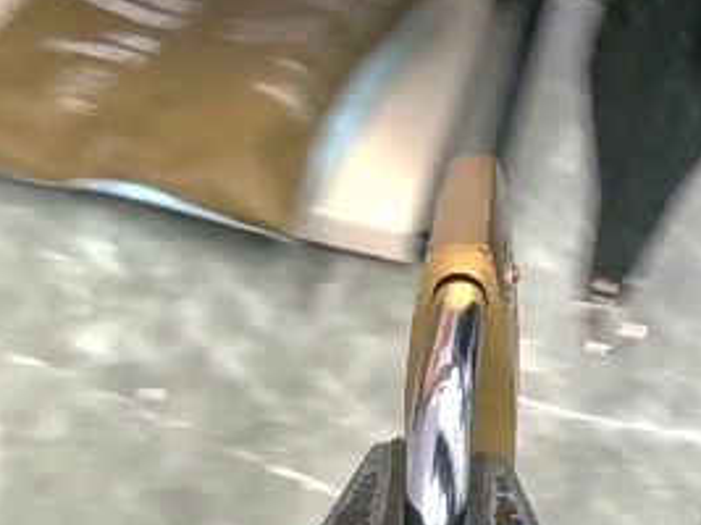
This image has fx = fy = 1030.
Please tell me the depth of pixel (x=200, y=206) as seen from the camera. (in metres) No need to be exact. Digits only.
0.46

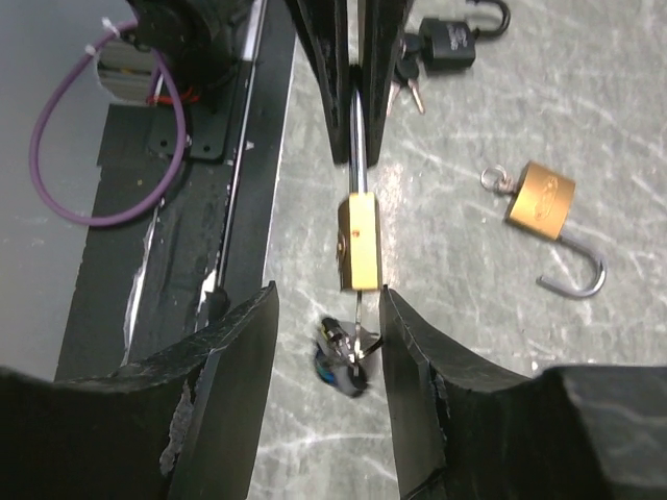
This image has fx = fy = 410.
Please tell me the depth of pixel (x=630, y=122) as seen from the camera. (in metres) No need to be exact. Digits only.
0.44

